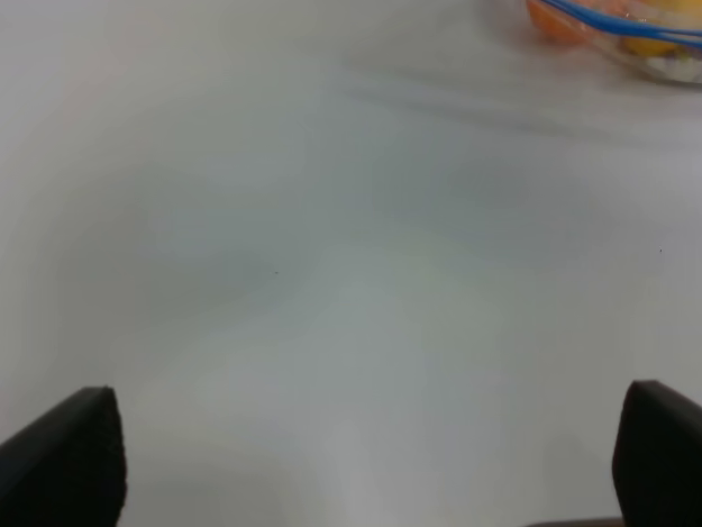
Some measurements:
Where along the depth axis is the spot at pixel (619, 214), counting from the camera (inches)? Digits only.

18.3

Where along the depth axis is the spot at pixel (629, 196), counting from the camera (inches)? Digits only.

18.7

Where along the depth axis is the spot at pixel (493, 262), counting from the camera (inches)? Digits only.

17.2

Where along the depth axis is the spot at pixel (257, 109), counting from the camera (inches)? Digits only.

20.2

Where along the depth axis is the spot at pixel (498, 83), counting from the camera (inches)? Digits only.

21.3

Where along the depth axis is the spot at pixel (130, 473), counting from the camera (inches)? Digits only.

13.8

